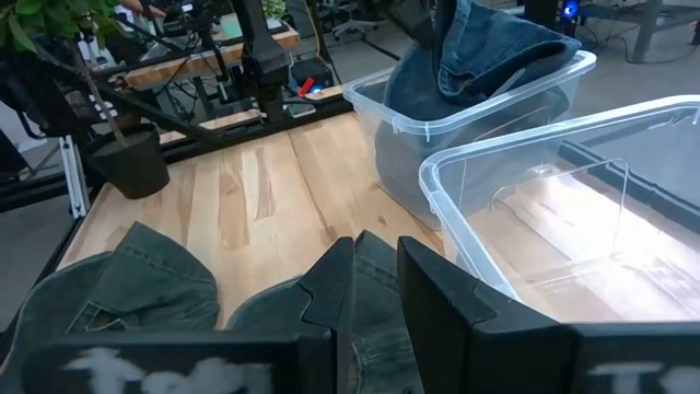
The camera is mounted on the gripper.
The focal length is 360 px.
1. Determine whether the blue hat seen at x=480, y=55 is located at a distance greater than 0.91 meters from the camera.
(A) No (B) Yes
(A)
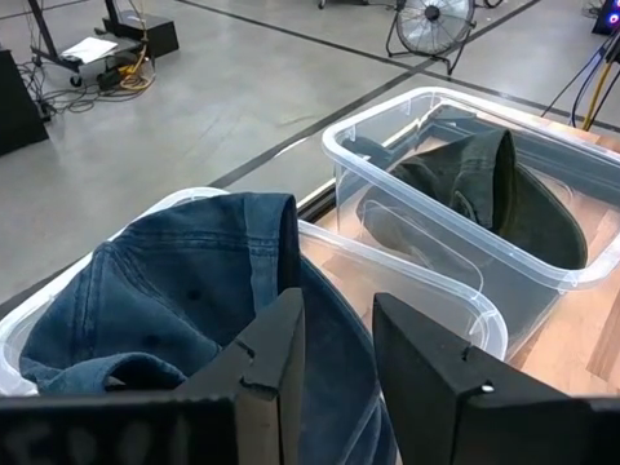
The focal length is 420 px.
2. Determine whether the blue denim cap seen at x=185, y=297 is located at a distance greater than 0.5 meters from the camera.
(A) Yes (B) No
(B)
